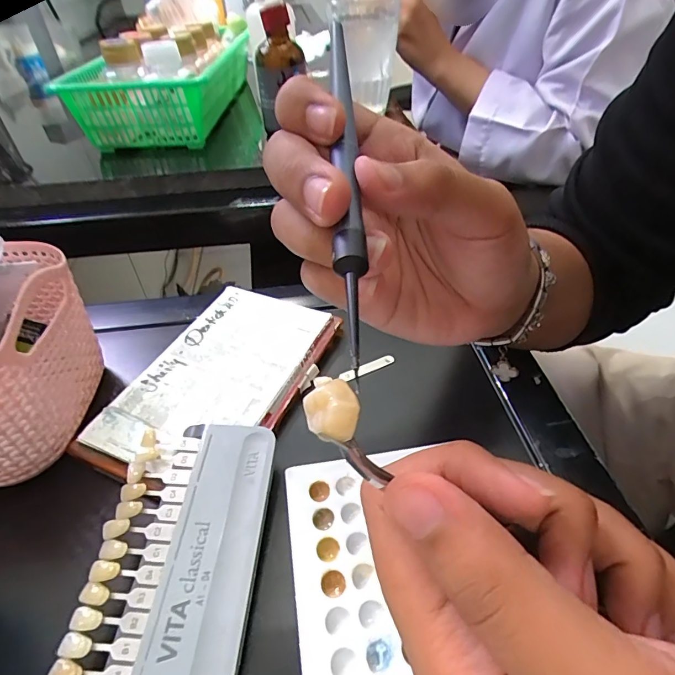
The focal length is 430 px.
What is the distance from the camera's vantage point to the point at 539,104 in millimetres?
538

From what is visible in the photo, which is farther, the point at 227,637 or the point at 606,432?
the point at 606,432

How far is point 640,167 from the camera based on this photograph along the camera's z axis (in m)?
0.238

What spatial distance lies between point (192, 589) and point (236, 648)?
2.8 centimetres

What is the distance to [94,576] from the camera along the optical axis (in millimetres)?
176

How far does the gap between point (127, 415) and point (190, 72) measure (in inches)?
12.55

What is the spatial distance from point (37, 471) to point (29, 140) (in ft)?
2.604

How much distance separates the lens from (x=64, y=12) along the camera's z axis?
3.541 feet

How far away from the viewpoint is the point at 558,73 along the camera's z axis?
1.684 feet

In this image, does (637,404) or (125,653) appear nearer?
(125,653)

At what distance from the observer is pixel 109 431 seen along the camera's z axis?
23.1 cm

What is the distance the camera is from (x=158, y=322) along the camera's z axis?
319 mm

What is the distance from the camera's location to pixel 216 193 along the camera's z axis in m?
0.358

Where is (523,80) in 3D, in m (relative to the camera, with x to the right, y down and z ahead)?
(0.239, -0.329, 0.552)

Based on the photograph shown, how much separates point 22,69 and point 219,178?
52.5cm

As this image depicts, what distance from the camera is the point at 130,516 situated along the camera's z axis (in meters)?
0.193

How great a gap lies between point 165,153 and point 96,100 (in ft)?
0.206

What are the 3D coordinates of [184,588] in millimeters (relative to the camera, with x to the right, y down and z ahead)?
(-62, 101, 174)

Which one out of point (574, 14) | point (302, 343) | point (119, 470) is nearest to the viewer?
point (119, 470)

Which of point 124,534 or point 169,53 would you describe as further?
point 169,53

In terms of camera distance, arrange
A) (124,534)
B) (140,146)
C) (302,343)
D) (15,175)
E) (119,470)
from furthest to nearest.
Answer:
(15,175)
(140,146)
(302,343)
(119,470)
(124,534)

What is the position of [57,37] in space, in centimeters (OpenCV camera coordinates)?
(-52.0, -55.7, 80.0)

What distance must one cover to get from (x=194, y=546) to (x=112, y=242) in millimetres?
260
